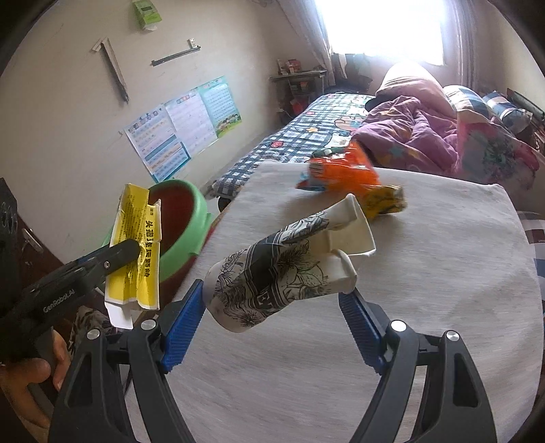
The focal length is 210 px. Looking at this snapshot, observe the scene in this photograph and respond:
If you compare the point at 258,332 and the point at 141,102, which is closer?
the point at 258,332

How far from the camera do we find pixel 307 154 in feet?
3.416

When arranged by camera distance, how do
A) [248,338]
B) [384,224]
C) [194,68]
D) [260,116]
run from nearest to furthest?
[248,338] < [384,224] < [194,68] < [260,116]

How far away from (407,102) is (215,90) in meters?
1.631

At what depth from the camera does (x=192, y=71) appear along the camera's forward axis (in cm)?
132.5

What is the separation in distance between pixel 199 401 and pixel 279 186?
1.084 ft

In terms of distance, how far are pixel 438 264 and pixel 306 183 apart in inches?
8.35

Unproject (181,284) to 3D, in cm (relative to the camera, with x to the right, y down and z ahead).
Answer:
(-12.7, 7.5, 26.2)

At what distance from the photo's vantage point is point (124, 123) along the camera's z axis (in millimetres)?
1049

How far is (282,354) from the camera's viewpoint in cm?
17.7

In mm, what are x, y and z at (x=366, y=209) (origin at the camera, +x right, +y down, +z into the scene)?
(121, -27, 252)

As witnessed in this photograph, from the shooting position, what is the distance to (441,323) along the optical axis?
0.146 meters

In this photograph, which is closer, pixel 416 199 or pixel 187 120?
pixel 416 199

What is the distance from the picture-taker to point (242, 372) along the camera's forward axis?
17.1cm

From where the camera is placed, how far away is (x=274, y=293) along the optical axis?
9.5 cm

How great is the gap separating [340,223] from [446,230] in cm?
23.0

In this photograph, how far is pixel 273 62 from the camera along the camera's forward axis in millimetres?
2110

